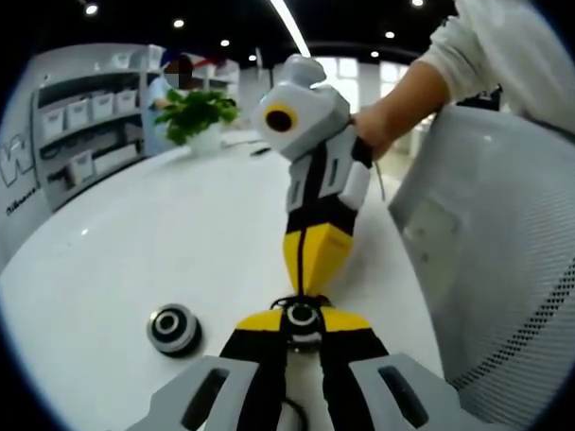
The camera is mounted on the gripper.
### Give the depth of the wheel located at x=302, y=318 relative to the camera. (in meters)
About 0.120 meters.

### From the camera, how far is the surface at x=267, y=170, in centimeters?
About 47.9 centimeters.

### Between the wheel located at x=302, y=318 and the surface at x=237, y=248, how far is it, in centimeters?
About 12.2 centimeters.

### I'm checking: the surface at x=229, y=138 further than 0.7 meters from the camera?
Yes.

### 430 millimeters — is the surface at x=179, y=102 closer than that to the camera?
No.

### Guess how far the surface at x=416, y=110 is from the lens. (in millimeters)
About 201 millimeters.

